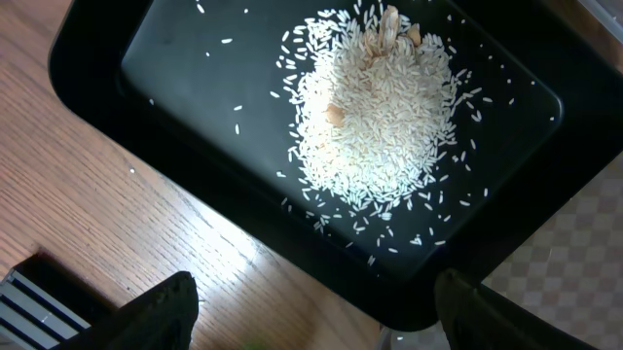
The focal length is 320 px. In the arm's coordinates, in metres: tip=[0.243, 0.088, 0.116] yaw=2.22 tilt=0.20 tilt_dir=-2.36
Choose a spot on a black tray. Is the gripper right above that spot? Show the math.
Black tray: pixel (539, 156)
Going straight down, the gripper lands at: (318, 178)
Offset right in the picture: about 0.143 m
Offset up in the picture: about 0.020 m
Picture right, in the arm's axes = (cos(yaw), sin(yaw)) = (cos(2.22), sin(2.22)) = (-0.605, 0.797)
Picture up, in the arm's axes = (-sin(yaw), cos(yaw)) = (-0.797, -0.605)
Move = offset right * picture right + offset up * picture up = 0.143 * (-0.605, 0.797) + 0.020 * (-0.797, -0.605) = (-0.102, 0.102) m
Goal = tip + move = (0.243, 0.088) + (-0.102, 0.102) = (0.141, 0.190) m
Length of the move = sqrt((-0.102)^2 + 0.102^2) = 0.144 m
Lined up (within 0.02 m)? 0.144 >= 0.02, so no
